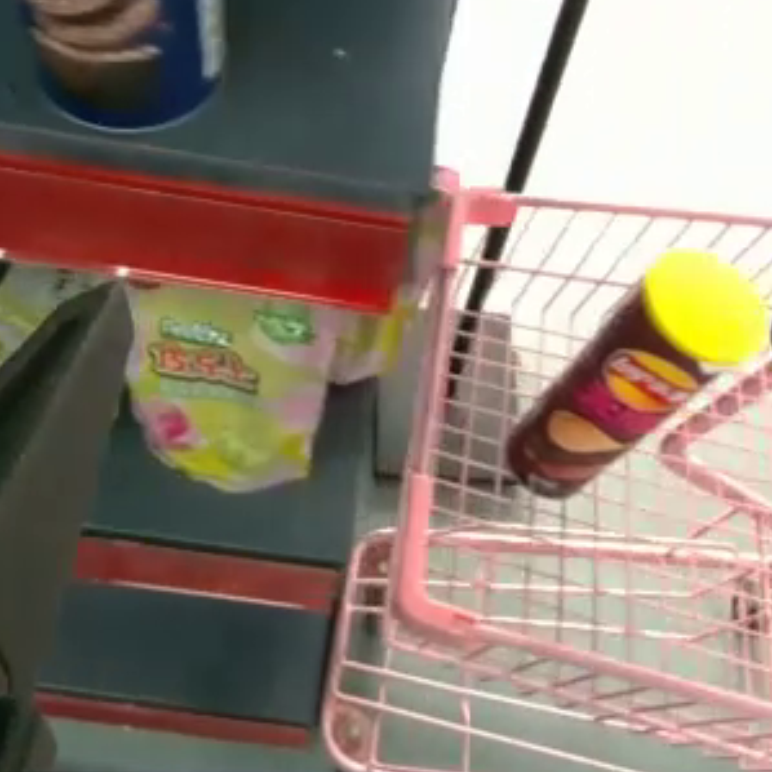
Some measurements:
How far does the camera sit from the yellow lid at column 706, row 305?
440 mm

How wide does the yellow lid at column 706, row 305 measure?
68 mm

